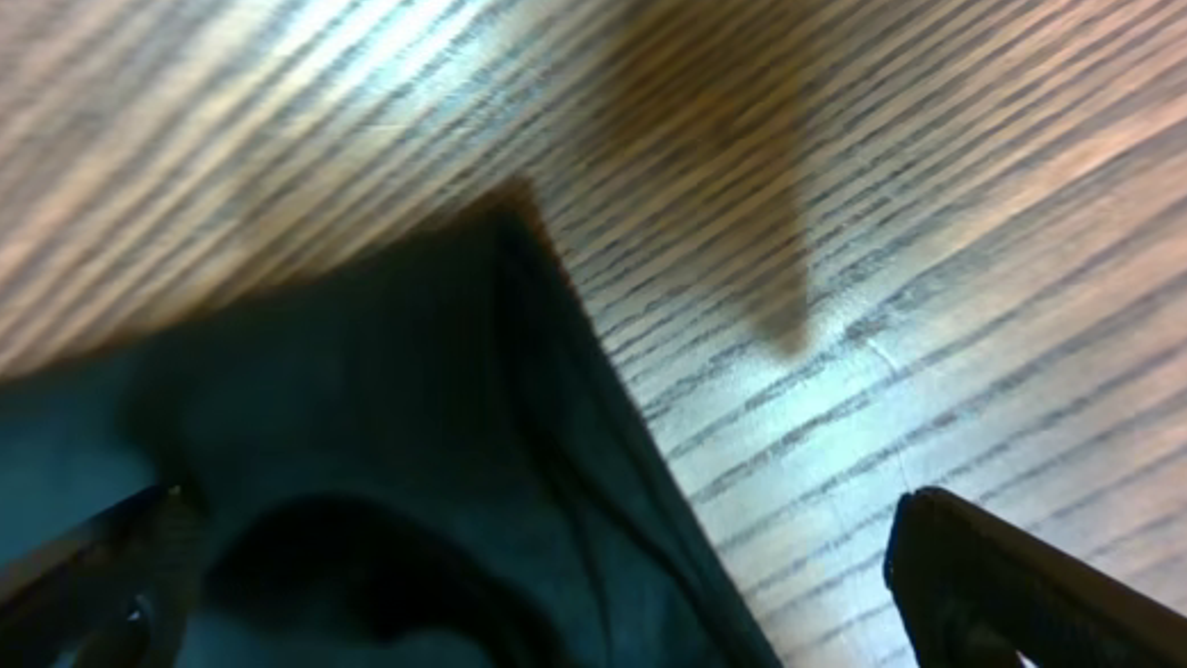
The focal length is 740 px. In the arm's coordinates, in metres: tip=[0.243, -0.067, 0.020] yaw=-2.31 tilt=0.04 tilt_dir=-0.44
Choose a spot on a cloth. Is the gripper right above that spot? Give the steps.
Cloth: pixel (386, 413)
Going straight down, the gripper lands at: (547, 396)
Gap right in the image ≈ -0.026 m
Gap up in the image ≈ -0.004 m
Image right, in the arm's axes = (cos(yaw), sin(yaw)) = (cos(-2.31), sin(-2.31)) = (-0.674, -0.739)
Image up, in the arm's axes = (-sin(yaw), cos(yaw)) = (0.739, -0.674)
Move = gap right × image right + gap up × image up = -0.026 × (-0.674, -0.739) + (-0.004) × (0.739, -0.674) = (0.015, 0.022) m
Goal = tip + move = (0.243, -0.067) + (0.015, 0.022) = (0.258, -0.045) m
Distance to move = √(0.015² + 0.022²) = 0.027 m
Lined up (within 0.02 m)? 0.027 ≥ 0.02, so no
